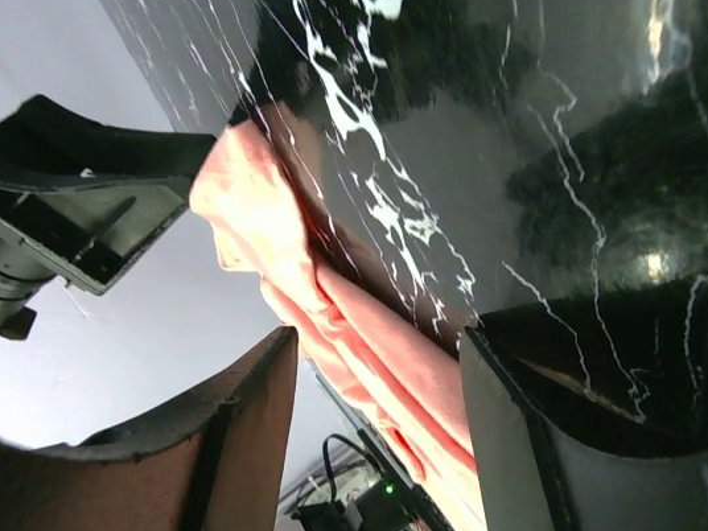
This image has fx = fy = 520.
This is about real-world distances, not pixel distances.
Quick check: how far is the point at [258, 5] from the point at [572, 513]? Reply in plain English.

In the real scene, the point at [258, 5] and the point at [572, 513] are separated by 14.9 cm, point to point.

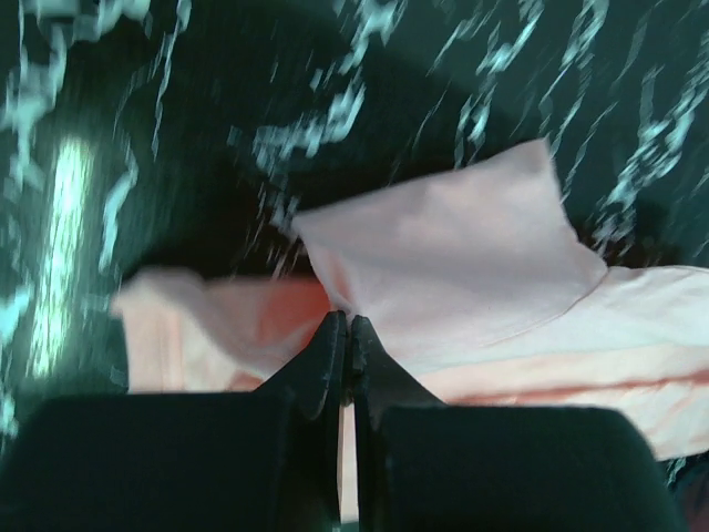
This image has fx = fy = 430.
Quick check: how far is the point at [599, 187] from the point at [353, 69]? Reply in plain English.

In the real scene, the point at [599, 187] and the point at [353, 69] are separated by 22.1 cm, point to point.

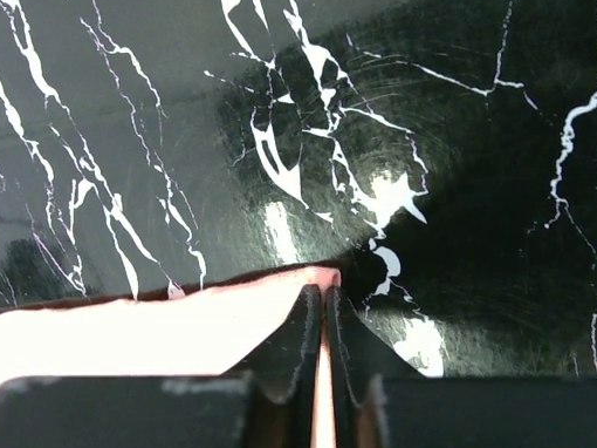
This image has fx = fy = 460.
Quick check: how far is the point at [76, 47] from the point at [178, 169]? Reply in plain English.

In the real scene, the point at [76, 47] and the point at [178, 169] are separated by 5.9 cm, point to point.

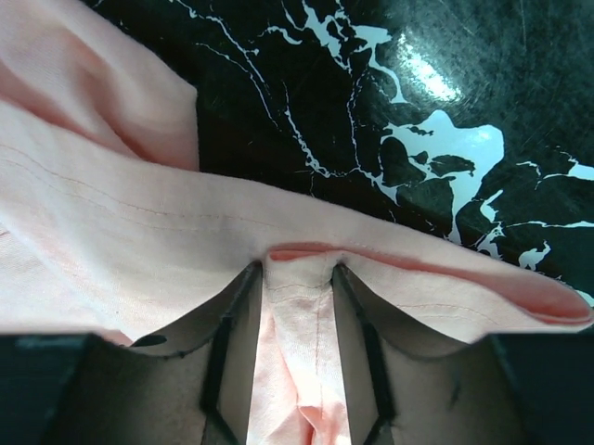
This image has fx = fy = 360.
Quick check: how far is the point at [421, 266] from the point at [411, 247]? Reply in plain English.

In the real scene, the point at [421, 266] and the point at [411, 247] are separated by 1.0 cm, point to point.

